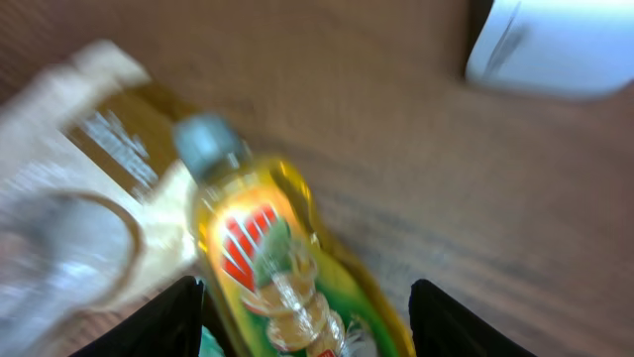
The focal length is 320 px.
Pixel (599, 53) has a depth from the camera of 169mm.
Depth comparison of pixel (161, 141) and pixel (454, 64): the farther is pixel (454, 64).
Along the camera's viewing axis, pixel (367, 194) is 177mm out.
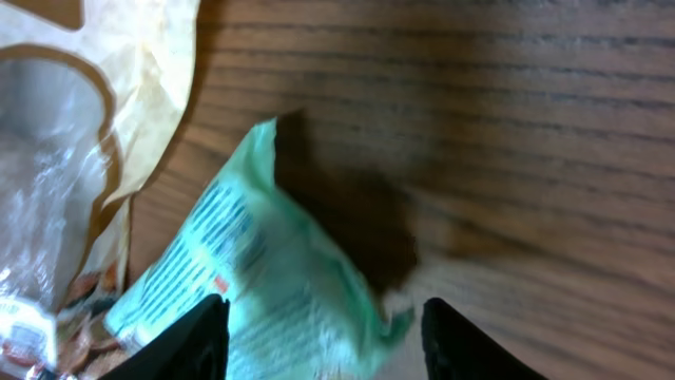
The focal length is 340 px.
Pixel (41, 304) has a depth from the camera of 128mm.
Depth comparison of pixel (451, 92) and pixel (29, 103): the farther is pixel (29, 103).
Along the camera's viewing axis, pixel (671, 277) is 91mm out.
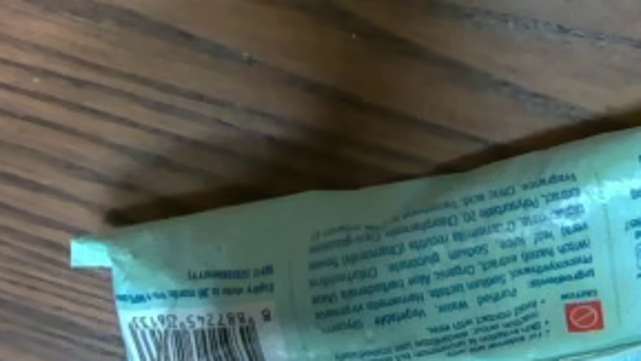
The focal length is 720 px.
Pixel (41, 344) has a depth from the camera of 142mm.
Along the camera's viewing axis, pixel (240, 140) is 128mm out.
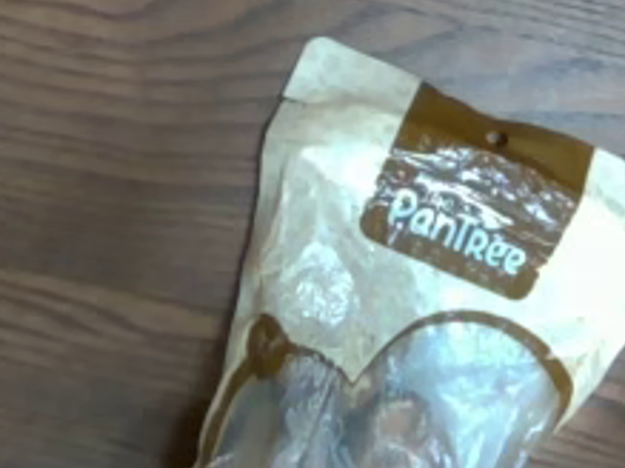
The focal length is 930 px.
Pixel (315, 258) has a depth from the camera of 325mm.
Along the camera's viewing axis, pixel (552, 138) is 343mm out.
